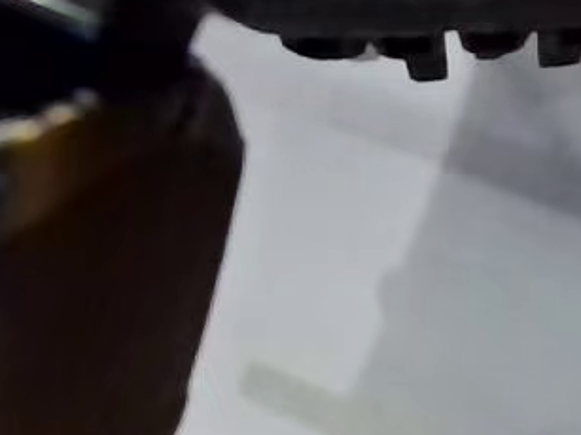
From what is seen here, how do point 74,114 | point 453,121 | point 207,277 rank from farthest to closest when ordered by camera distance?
point 453,121
point 207,277
point 74,114

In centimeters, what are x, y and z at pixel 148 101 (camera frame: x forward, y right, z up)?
(5.5, -1.3, 1.1)

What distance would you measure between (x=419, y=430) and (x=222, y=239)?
94.3 cm

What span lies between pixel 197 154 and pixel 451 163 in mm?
742

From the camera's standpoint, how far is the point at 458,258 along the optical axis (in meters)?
0.810

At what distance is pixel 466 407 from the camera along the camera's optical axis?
88.8 centimetres

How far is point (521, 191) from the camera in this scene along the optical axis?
2.445 feet

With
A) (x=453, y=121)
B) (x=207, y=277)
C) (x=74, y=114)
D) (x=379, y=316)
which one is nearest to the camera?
(x=74, y=114)

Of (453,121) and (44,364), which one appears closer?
(44,364)

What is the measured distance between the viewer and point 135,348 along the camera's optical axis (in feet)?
0.208

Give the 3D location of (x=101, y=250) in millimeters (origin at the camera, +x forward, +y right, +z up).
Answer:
(56, -16, -3)

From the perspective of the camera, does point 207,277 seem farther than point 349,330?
No

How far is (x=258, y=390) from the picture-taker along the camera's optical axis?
0.999 m

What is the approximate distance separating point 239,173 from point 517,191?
2.449 ft

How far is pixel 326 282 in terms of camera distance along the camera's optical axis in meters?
0.894

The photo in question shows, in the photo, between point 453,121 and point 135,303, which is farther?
point 453,121

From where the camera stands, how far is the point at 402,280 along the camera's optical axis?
2.794 feet

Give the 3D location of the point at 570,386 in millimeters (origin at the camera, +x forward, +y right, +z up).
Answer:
(823, 411, -252)

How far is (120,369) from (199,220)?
0.63 inches

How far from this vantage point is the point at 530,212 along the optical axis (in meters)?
0.752

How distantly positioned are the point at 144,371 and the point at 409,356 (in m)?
0.869

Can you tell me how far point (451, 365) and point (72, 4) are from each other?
2.938 feet

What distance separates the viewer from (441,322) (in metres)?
0.853
